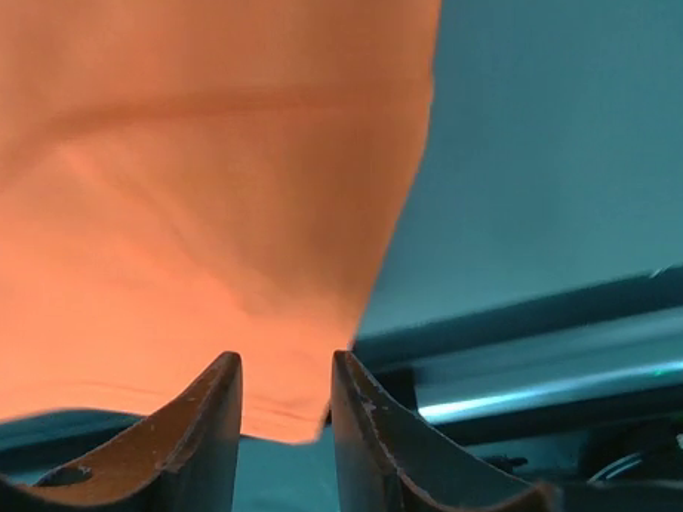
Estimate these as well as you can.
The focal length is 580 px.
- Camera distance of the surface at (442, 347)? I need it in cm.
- Estimated at 20.3 cm.
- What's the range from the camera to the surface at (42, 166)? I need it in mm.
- Approximately 136 mm.
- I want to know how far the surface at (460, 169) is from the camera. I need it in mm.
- The camera is 133 mm from the surface at (460, 169).
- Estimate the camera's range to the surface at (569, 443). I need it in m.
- About 0.197 m from the camera.
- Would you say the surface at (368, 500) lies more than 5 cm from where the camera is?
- Yes
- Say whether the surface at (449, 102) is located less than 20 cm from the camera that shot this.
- Yes
